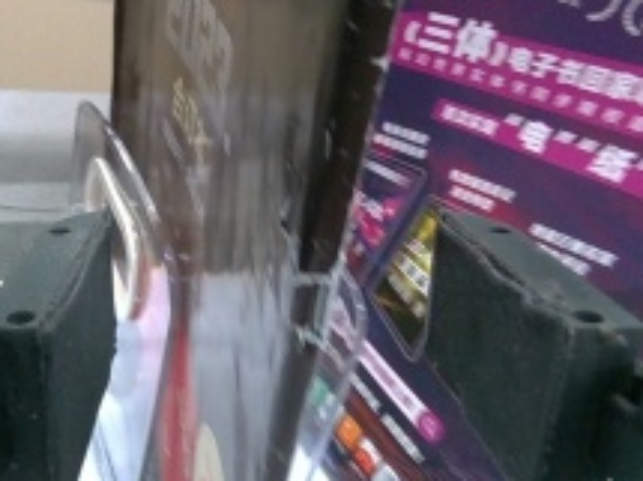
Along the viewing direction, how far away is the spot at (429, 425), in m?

approx. 0.290 meters

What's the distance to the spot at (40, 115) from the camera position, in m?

approx. 2.105 meters

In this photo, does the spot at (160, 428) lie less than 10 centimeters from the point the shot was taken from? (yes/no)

no

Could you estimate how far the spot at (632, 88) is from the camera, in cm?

approx. 24.2 centimeters

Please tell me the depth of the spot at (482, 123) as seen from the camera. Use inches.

approx. 11.2 inches

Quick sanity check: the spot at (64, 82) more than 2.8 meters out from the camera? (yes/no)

no

